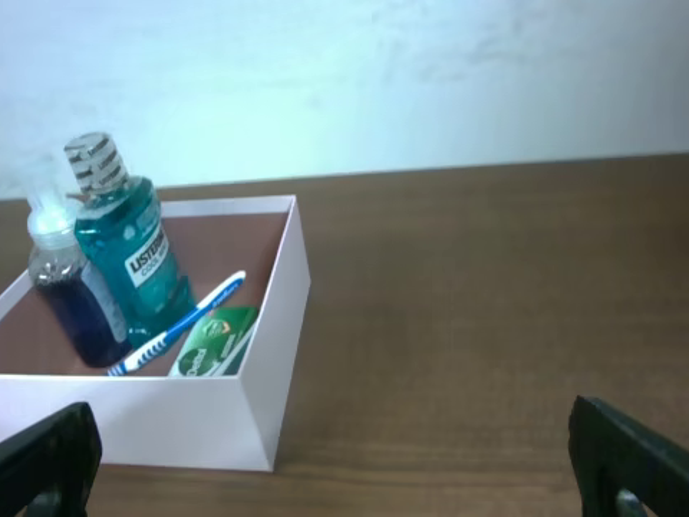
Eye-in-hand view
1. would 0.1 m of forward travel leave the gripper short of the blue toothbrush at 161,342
Yes.
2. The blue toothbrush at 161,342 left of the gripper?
Yes.
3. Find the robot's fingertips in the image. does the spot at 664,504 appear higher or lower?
Lower.
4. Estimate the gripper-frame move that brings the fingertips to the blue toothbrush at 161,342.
0.129 m to the left, 0.144 m down, 0.235 m forward.
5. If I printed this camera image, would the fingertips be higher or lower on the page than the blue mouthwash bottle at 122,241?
Lower.
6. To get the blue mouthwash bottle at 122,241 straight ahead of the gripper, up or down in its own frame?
Down.
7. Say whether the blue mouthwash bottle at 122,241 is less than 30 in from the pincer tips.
Yes.
